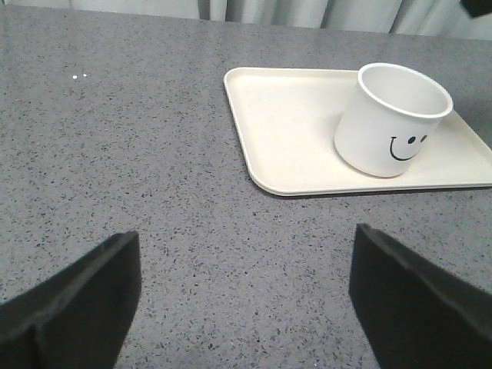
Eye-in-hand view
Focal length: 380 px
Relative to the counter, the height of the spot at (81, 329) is 18.4 centimetres.
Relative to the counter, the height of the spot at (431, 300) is 20.0 centimetres.
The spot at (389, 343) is 17.9 centimetres above the counter.
